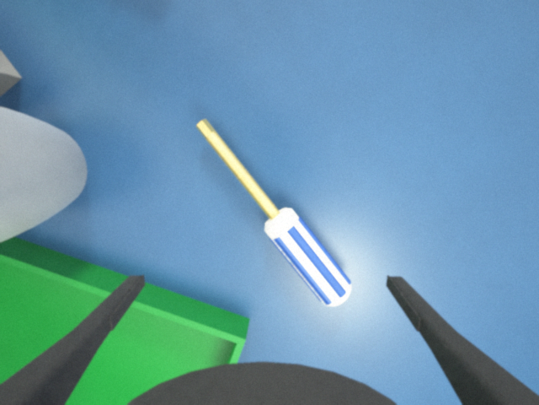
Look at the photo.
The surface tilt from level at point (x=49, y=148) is 83°.
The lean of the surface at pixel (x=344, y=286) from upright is 38°.
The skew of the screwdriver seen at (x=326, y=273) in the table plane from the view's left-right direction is 52°.
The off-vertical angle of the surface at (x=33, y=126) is 8°.
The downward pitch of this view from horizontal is 79°.
